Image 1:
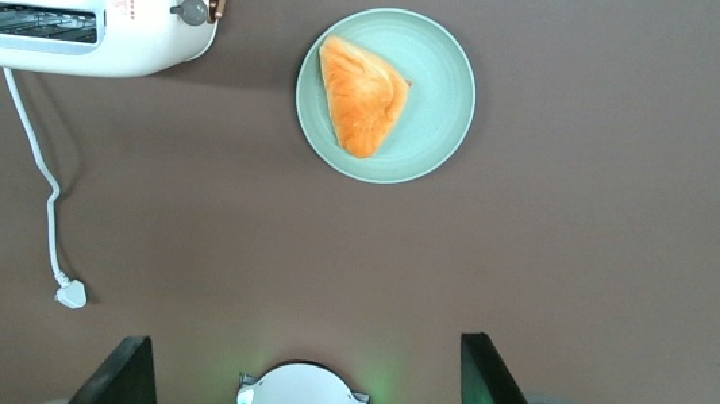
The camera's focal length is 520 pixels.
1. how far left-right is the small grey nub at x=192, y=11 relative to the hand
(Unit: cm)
12 to the left
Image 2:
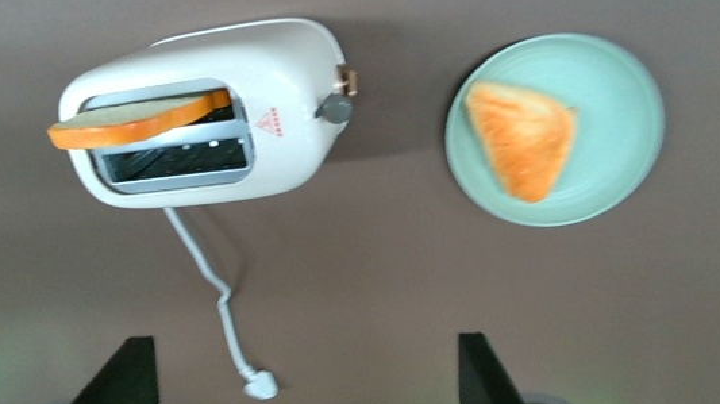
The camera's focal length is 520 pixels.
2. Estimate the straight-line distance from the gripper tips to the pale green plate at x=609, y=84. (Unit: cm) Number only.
45
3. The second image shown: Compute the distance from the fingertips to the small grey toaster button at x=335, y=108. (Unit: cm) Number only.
27
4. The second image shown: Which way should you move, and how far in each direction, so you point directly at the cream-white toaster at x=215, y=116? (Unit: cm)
10 to the left and 5 up
